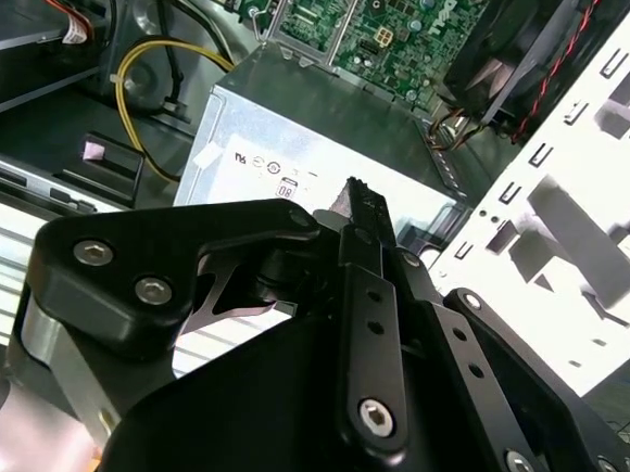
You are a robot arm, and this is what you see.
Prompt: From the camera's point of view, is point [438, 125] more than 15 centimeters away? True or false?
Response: True.

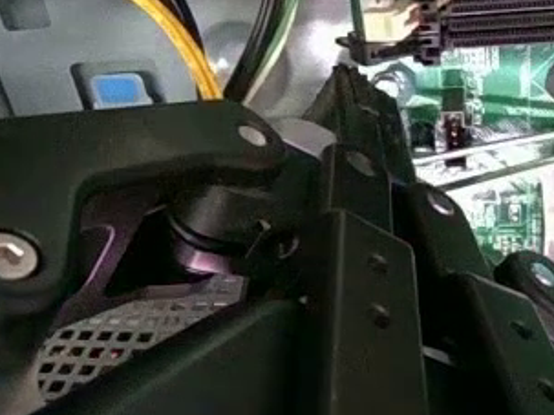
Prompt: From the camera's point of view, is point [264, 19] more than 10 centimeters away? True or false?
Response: True.

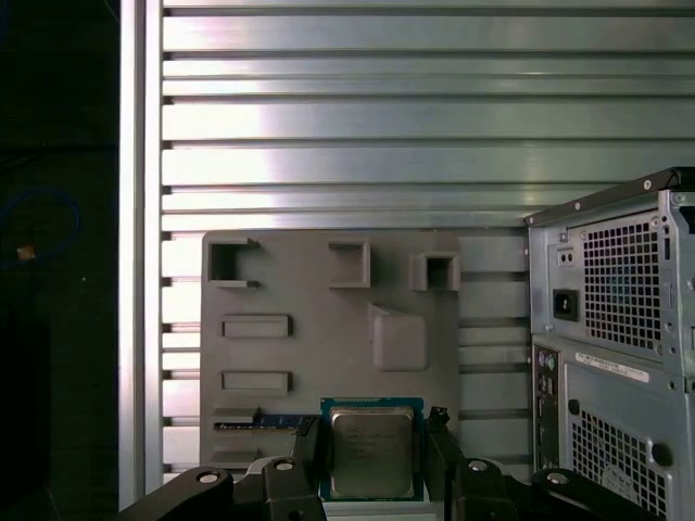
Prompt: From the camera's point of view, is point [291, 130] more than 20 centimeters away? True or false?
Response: True.

